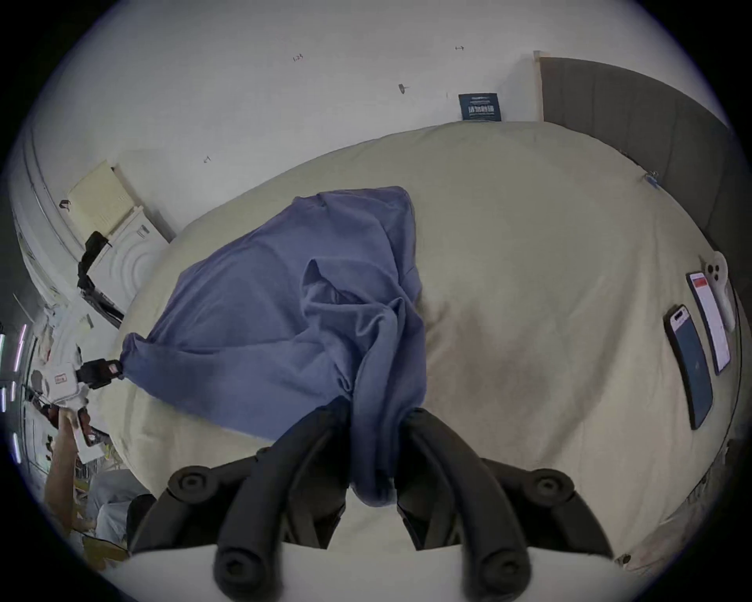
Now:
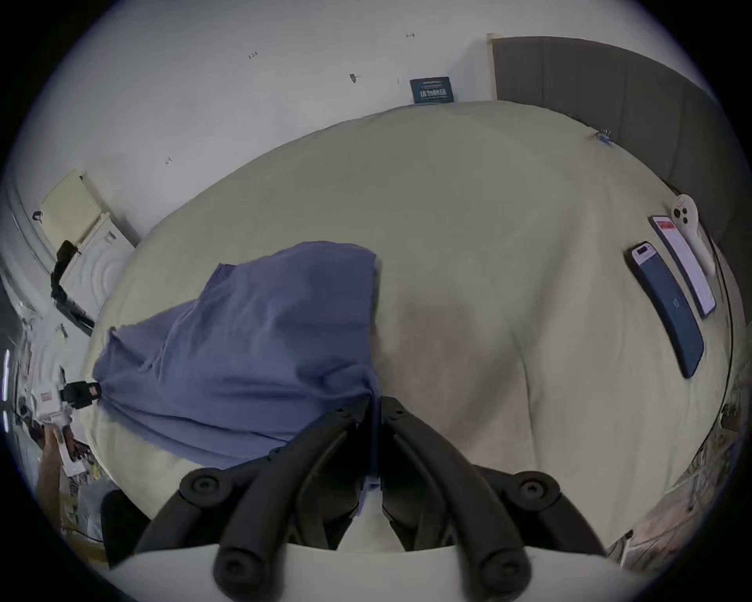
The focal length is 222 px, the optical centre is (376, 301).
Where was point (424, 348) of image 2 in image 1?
[516, 409]
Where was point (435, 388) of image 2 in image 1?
[522, 441]
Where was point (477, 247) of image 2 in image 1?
[557, 314]
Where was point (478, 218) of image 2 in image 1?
[556, 281]
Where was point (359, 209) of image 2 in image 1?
[444, 254]
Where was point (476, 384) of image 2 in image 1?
[550, 437]
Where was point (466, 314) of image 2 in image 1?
[548, 380]
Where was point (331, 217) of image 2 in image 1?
[416, 260]
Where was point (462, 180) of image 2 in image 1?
[538, 233]
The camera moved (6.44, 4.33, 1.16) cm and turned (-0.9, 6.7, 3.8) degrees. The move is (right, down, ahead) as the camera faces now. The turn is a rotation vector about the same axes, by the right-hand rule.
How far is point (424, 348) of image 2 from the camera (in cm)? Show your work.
Match in image 1: (516, 409)
Lens distortion: too large to triangulate
Depth: about 13.6 cm
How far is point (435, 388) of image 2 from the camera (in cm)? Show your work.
Match in image 1: (522, 441)
Lens distortion: too large to triangulate
Depth: about 12.1 cm
